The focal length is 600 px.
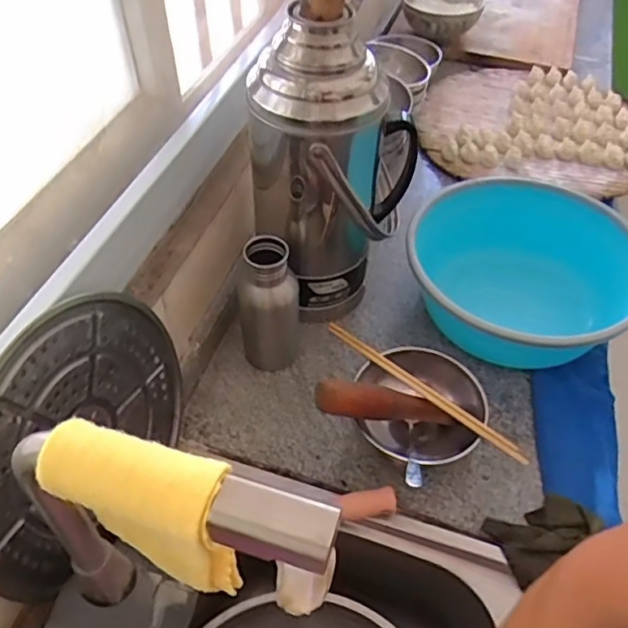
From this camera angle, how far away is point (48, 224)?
504 mm

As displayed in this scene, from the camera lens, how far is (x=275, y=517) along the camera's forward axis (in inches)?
11.51

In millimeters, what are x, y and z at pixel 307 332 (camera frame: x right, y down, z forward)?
(-8, 25, 816)

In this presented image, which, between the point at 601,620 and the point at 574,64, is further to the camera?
the point at 574,64

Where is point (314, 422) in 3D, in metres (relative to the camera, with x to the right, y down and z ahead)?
(0.000, 0.129, 0.719)

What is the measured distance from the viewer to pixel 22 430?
473 mm

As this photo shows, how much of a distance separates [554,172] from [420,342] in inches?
17.47

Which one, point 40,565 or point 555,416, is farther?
point 555,416

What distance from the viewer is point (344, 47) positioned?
605mm

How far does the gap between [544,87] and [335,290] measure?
2.463 feet

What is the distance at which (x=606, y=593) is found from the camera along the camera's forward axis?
0.36 meters

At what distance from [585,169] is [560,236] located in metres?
0.29

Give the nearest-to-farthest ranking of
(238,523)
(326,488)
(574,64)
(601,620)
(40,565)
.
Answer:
1. (238,523)
2. (601,620)
3. (40,565)
4. (326,488)
5. (574,64)

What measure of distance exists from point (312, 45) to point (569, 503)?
21.14 inches

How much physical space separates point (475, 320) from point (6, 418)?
47.8cm

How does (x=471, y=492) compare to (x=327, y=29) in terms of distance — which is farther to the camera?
(x=471, y=492)

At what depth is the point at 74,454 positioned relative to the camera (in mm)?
303

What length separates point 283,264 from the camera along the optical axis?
0.66 m

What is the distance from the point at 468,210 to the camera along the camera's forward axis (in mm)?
829

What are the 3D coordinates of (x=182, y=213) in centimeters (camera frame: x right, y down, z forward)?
(-15.4, -11.8, 71.1)

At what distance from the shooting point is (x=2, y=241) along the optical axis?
1.509 feet

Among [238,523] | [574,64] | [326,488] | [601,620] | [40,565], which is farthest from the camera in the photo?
[574,64]

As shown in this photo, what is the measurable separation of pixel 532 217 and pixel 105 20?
576 millimetres
